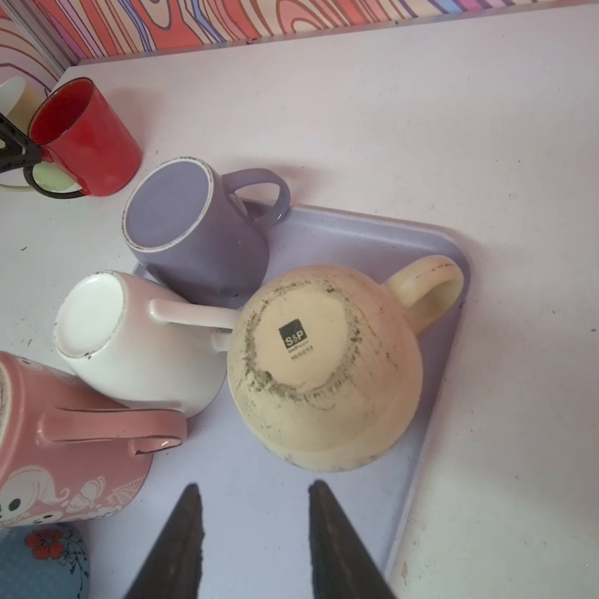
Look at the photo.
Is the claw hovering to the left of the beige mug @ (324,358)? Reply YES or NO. YES
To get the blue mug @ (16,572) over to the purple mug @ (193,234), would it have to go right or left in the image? Right
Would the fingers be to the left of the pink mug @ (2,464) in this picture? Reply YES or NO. NO
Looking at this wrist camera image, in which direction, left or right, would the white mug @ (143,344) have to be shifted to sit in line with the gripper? Right
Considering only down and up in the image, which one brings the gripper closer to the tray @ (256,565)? Down
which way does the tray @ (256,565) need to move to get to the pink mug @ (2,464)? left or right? Left
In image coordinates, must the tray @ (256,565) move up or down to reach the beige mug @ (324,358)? Up
